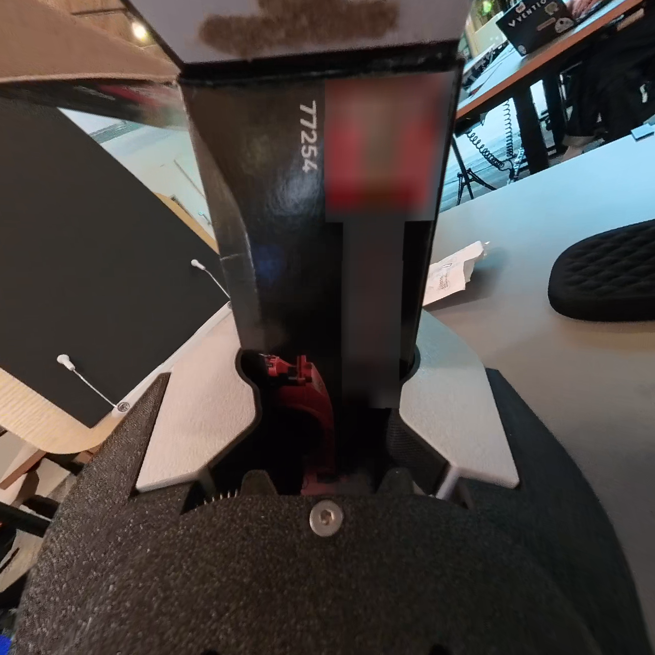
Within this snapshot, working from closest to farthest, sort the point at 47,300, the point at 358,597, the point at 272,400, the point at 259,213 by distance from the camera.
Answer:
the point at 358,597, the point at 259,213, the point at 272,400, the point at 47,300

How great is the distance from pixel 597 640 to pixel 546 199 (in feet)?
1.838

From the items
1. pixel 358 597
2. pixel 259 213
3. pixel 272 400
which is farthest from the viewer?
pixel 272 400

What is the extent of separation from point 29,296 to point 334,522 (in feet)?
1.497

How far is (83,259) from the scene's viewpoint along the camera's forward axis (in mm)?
364

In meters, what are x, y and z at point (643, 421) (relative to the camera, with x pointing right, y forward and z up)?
(0.203, 0.176, -0.060)

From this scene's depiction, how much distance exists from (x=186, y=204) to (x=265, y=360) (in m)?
5.435

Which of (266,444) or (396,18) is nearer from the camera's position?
(396,18)

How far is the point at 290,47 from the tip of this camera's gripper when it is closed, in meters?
0.105

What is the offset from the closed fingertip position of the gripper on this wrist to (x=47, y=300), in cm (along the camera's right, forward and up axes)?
(-34.1, 19.0, 2.5)

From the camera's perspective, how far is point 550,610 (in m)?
0.040

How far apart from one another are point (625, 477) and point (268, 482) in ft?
0.732

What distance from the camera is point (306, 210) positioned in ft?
0.207

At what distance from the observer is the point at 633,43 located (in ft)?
4.123

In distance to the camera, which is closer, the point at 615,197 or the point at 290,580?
the point at 290,580

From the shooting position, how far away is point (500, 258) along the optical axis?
39.4cm

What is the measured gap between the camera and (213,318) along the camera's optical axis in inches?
16.36

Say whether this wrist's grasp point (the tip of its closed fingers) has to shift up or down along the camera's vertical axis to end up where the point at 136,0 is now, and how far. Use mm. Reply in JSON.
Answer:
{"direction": "up", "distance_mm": 41}

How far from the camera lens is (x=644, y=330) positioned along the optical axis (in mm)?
215

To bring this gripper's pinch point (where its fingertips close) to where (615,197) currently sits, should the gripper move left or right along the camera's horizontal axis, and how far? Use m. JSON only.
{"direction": "right", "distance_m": 0.363}

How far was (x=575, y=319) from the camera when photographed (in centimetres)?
25.6

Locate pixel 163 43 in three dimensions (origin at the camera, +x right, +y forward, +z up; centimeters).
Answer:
(-2.8, 4.7, 4.8)

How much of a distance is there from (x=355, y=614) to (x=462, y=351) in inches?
3.06

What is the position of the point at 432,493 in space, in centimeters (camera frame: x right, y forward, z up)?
(2.6, 6.9, -4.2)

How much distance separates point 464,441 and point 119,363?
414 millimetres

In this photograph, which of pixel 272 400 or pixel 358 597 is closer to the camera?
pixel 358 597

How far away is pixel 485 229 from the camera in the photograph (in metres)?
0.480
